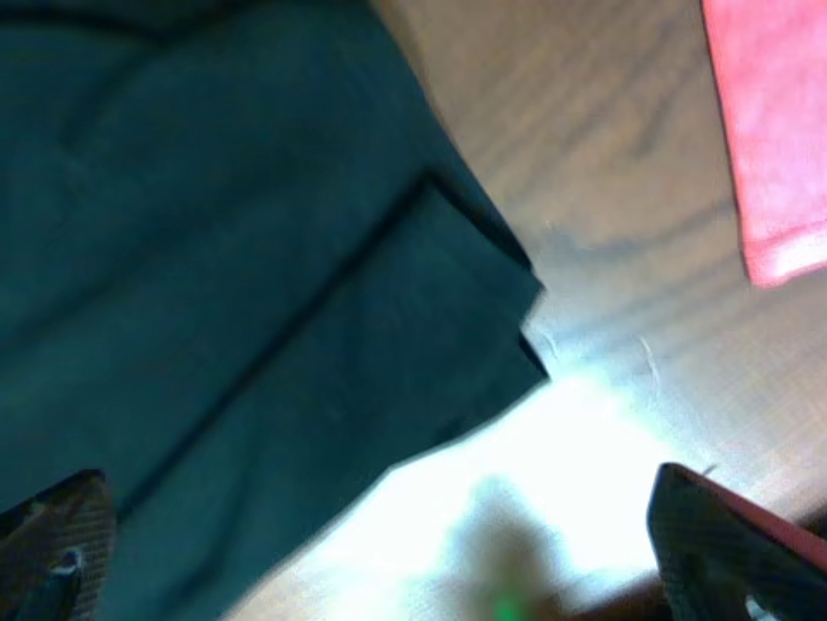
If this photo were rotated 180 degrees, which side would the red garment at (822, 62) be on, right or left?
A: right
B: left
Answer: B
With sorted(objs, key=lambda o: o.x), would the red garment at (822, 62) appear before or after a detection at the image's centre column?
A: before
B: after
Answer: B
